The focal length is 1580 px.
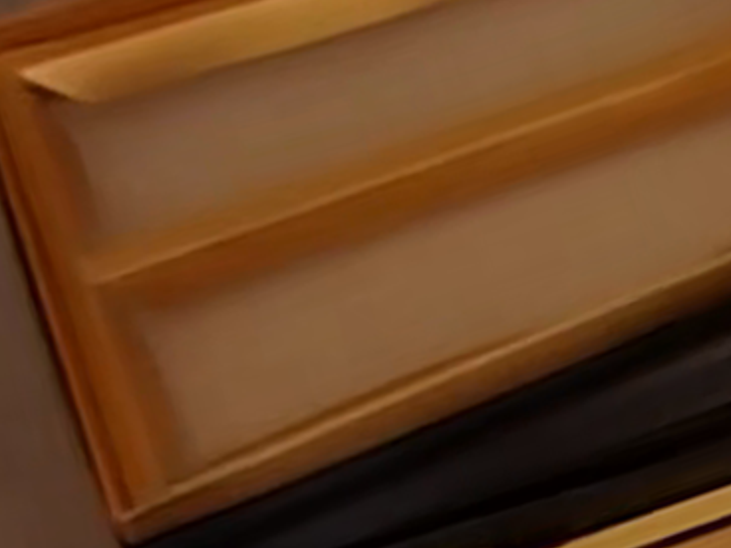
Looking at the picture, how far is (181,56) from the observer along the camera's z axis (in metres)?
0.694

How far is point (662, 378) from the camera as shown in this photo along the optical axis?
2.080 feet

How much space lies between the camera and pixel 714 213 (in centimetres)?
69.8

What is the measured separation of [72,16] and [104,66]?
2.5cm

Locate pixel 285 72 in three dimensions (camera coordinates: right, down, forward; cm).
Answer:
(-3.5, -9.0, 70.8)

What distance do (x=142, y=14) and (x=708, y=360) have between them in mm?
280

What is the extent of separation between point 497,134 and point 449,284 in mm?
71

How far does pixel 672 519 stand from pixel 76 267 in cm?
27.8

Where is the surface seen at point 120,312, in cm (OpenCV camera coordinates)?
(-9.7, 1.5, 65.0)

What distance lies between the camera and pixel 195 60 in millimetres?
696

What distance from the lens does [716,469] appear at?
2.265 feet

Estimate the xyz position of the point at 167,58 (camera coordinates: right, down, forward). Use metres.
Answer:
(-0.084, -0.093, 0.693)

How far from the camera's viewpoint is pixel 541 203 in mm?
681

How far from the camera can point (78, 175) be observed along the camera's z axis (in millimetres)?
677

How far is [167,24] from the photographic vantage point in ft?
2.272

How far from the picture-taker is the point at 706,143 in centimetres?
68.5
